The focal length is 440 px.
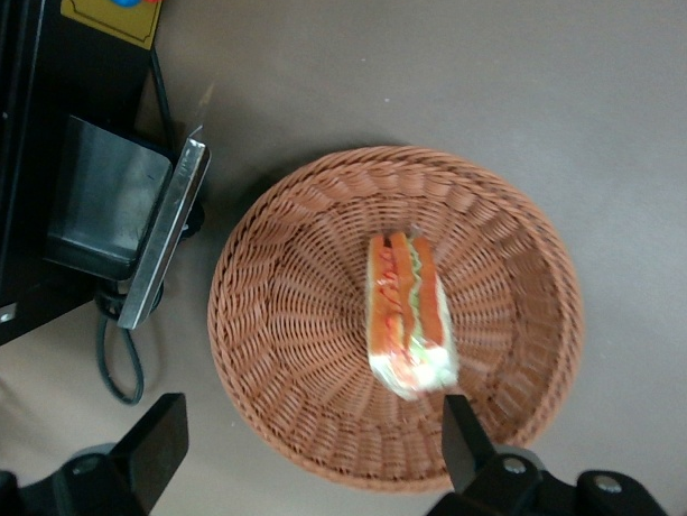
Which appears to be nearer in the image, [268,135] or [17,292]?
[17,292]

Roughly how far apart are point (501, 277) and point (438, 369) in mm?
133

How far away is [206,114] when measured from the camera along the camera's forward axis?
14.52 inches

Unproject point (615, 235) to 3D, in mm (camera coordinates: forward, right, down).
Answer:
(355, 226, -19)

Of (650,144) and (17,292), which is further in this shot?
(650,144)

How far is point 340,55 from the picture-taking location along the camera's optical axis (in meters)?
0.346

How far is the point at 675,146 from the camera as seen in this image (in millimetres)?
334

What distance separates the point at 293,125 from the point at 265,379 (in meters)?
0.223

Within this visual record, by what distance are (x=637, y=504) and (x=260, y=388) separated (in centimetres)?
33.1

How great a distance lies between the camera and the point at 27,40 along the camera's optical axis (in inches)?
9.61

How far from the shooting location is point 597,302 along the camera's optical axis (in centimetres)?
37.0

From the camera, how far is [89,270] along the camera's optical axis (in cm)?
33.2

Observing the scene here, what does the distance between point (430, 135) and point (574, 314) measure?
0.177 meters

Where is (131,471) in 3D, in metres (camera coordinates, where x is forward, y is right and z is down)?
(0.112, -0.055, 0.055)

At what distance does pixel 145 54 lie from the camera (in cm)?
35.1

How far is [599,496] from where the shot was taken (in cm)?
9.0

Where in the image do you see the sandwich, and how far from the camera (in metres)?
(408, 311), 0.279 metres

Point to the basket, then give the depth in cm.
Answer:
(290, 334), 39.5 cm

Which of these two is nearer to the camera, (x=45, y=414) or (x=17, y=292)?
(x=17, y=292)
